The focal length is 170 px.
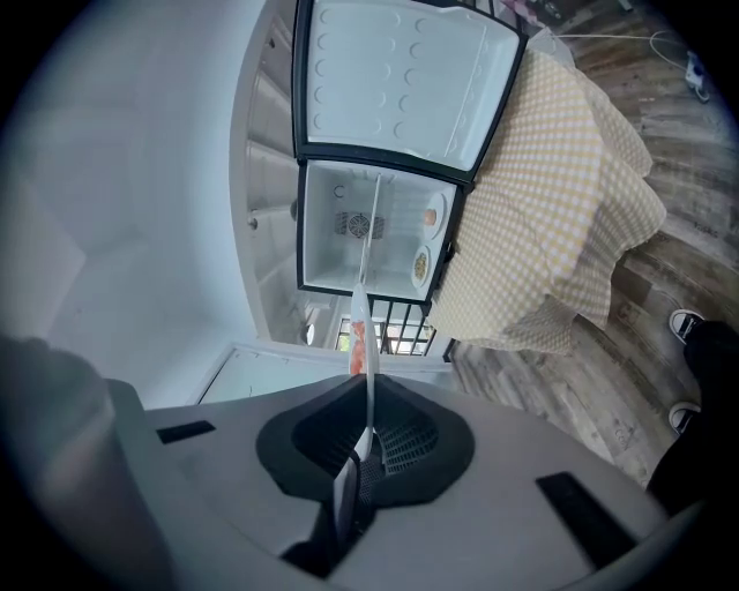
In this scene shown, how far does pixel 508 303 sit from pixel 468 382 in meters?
1.591

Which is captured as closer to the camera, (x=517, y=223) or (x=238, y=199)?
(x=517, y=223)

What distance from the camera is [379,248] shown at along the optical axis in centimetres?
72.0

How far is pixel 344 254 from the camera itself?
0.723 meters

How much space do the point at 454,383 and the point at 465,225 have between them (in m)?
1.828

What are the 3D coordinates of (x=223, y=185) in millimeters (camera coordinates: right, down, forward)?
(-1177, -862, 988)

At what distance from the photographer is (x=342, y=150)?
33.0cm

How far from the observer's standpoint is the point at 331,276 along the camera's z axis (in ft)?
2.082

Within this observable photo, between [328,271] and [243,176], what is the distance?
1.372 metres

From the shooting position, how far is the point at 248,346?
162.8 cm

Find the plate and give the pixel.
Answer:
(364, 335)

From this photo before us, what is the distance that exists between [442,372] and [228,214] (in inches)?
102.40

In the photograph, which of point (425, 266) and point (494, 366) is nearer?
point (425, 266)

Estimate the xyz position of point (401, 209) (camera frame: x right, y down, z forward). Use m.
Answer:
(0.109, -0.332, 0.637)

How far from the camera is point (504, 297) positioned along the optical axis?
30.3 centimetres

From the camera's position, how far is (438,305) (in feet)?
2.037

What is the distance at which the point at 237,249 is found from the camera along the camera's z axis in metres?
1.291

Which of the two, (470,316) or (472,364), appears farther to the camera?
(472,364)
